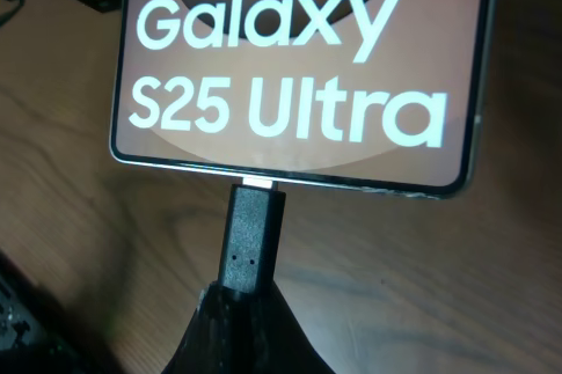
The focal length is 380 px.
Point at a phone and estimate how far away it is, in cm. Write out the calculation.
Position in the image: (300, 71)
Edges: (121, 49), (481, 84)
Apparent size = √((481 − 121)² + (84 − 49)²) = 362 px
True size ≈ 8.0 cm
Distance from the camera = focal length × true size / apparent size = 380 × 8.0 / 362 = 8.4 cm
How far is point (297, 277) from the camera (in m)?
0.313
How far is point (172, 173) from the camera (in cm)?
39.8
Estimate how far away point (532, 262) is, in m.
0.244
